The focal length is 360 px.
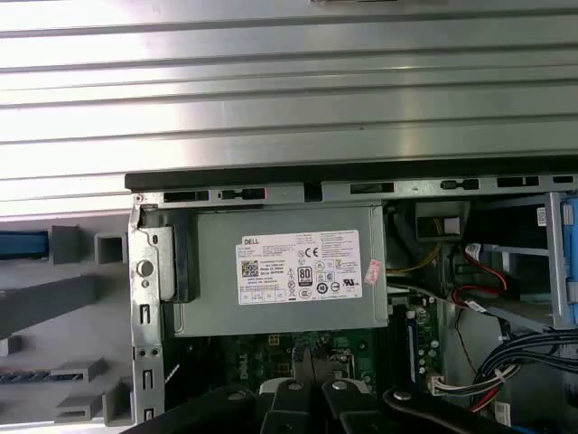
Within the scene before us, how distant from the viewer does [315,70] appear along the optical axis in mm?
385

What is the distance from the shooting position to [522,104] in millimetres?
385

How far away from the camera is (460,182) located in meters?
0.218

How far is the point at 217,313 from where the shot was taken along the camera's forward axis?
22.1cm

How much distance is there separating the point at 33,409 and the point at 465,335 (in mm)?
450

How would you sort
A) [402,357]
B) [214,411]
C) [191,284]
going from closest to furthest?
1. [214,411]
2. [191,284]
3. [402,357]

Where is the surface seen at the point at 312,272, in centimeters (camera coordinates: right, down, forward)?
(1.6, 3.2, 22.3)

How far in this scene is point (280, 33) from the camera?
0.385 m

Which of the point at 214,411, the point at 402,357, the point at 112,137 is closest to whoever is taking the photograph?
the point at 214,411

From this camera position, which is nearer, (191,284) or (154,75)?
(191,284)

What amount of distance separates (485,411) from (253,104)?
14.61 inches

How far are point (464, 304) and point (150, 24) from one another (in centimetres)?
43.2

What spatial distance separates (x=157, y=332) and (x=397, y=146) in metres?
0.300

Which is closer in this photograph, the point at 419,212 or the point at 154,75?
the point at 419,212

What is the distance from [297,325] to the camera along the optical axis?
0.222 metres

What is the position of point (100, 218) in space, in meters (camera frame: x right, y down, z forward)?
(-0.197, -0.004, 0.375)

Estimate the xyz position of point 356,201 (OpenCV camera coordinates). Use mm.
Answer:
(42, -13, 220)

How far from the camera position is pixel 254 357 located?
358 millimetres

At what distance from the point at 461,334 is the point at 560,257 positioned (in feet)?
0.569

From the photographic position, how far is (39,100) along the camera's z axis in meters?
0.380

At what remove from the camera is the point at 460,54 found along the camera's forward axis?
386mm

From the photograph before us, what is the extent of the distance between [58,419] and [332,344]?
277 mm

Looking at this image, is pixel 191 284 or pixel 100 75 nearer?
pixel 191 284
